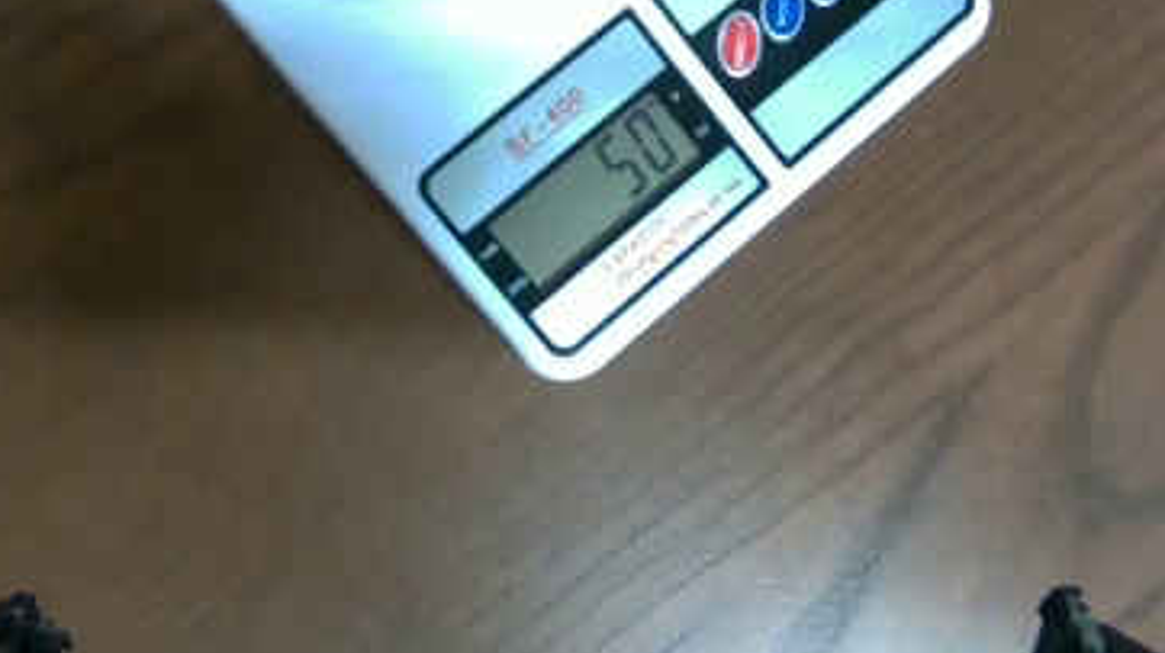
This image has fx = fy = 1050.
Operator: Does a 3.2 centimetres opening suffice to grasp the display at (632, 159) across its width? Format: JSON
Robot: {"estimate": true}
